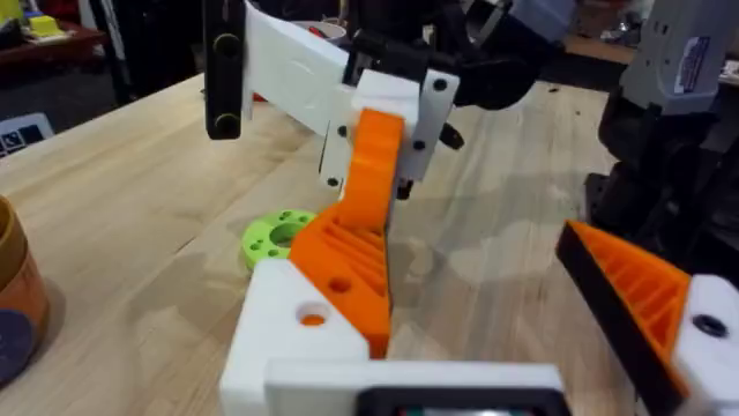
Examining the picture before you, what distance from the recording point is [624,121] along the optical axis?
1.339 ft

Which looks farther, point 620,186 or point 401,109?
point 620,186

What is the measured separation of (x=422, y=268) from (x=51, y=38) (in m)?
1.50

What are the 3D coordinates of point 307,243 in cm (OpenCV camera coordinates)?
(-2.4, 1.2, 17.0)

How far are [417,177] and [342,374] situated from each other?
167mm

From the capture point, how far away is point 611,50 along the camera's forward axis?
1542 millimetres

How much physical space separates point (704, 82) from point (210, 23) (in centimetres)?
40.6

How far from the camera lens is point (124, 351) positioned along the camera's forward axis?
320mm

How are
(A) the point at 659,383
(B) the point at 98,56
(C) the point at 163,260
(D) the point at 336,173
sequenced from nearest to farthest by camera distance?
(A) the point at 659,383
(D) the point at 336,173
(C) the point at 163,260
(B) the point at 98,56

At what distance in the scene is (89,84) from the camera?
9.948 feet

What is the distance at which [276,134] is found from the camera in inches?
24.68

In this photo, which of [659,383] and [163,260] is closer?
[659,383]

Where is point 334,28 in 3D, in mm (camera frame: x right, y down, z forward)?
(-68, -390, 893)

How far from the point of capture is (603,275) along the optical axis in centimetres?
18.8

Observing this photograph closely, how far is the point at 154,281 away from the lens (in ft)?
1.25

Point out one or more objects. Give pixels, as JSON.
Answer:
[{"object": "bright green ring disc", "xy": [275, 235]}]

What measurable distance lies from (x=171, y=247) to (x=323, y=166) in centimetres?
22.6

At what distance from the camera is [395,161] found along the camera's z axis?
17.9cm
